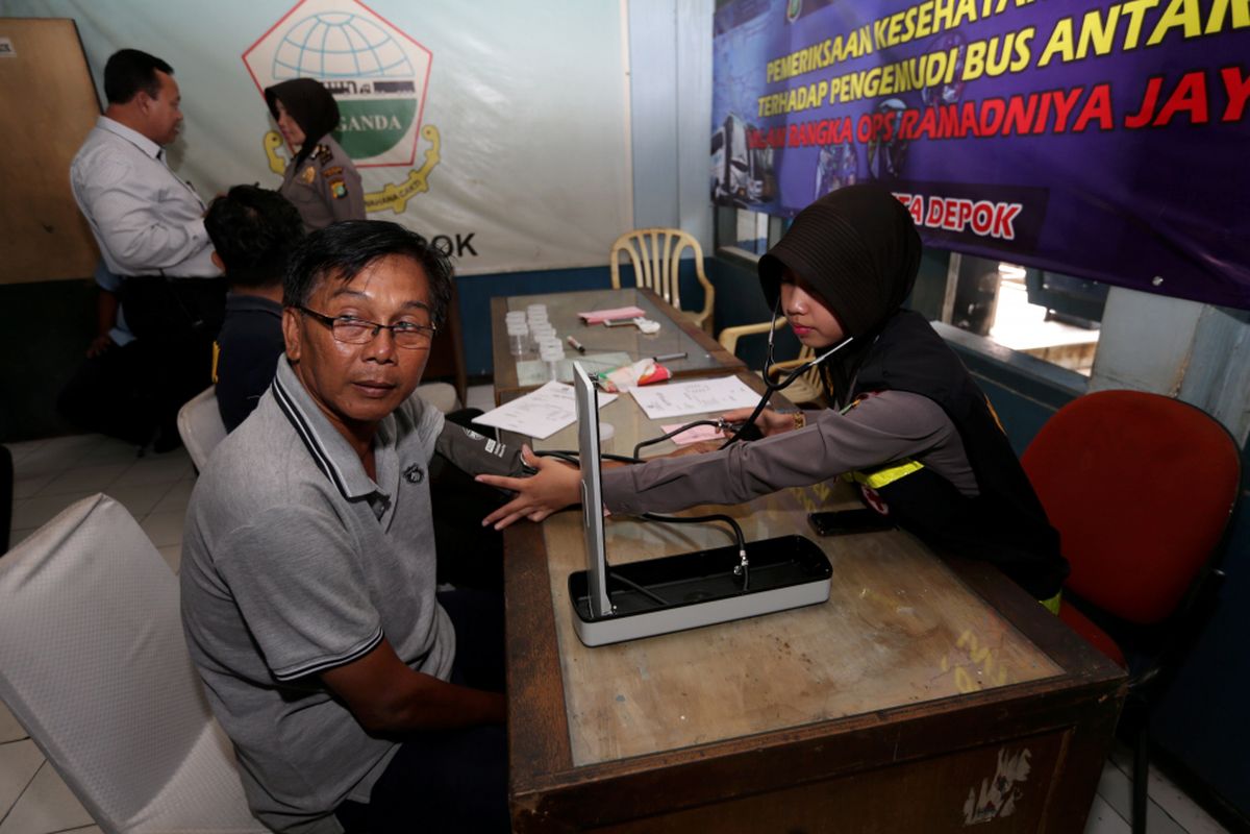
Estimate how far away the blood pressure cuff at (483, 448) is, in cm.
130.6
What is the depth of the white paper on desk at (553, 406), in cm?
160.4
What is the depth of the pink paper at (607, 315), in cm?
265.8
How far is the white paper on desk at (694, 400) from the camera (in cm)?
169.1
